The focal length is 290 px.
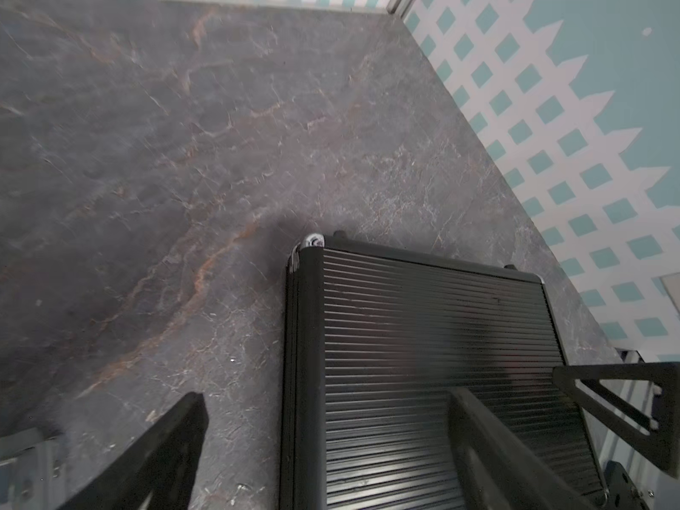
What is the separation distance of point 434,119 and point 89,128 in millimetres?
462

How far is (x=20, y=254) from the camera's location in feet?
0.608

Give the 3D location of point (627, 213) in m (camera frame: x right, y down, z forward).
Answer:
(0.434, -0.059, 0.455)

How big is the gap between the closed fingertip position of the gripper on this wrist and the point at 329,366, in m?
0.102

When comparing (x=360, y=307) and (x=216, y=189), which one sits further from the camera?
(x=216, y=189)

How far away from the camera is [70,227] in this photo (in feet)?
0.666

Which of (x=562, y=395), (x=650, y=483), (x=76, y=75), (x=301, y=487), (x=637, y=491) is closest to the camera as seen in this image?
(x=301, y=487)

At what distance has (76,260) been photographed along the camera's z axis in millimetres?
199

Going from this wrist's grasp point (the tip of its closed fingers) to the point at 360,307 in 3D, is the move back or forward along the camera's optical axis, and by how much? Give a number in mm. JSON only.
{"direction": "forward", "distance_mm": 125}

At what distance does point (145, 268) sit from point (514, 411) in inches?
13.20

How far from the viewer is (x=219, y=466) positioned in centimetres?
20.1

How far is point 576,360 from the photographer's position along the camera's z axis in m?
0.435

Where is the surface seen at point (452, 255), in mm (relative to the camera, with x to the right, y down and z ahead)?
(149, 0, 389)

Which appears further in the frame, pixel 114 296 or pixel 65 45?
pixel 65 45

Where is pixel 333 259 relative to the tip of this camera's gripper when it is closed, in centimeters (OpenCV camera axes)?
(-0.1, -4.5, 12.9)

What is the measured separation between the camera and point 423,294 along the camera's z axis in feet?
0.838

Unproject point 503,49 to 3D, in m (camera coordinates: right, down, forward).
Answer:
(0.276, -0.326, 0.490)

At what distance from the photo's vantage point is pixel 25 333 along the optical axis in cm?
17.5

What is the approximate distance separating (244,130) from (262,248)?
0.129 m

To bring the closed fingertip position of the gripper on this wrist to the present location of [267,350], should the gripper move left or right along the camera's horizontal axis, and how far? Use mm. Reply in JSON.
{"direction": "left", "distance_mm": 57}

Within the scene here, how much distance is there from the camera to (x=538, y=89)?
18.76 inches

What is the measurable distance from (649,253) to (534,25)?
37.1cm

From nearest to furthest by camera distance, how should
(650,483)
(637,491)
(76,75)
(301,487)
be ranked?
(301,487)
(76,75)
(637,491)
(650,483)

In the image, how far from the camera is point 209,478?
0.645 feet

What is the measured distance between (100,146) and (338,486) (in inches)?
11.88

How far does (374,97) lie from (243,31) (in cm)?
19.6

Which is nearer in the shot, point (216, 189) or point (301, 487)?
point (301, 487)
